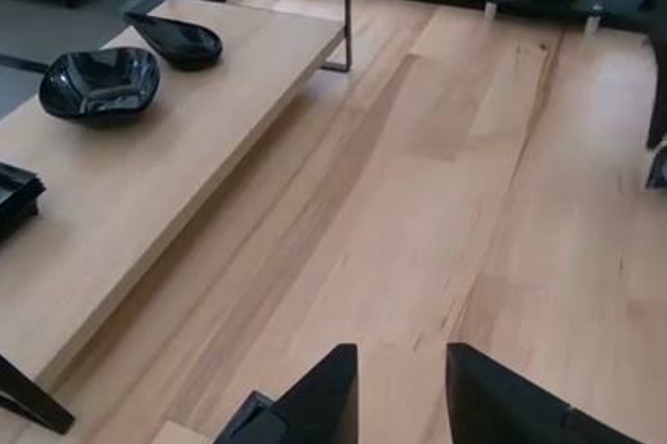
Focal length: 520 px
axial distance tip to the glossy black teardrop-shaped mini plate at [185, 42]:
37 cm.
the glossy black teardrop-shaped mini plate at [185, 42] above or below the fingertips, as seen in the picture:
Above.
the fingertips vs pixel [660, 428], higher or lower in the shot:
Higher.
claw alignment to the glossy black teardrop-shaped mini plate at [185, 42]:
Left: 15 cm; up: 9 cm.
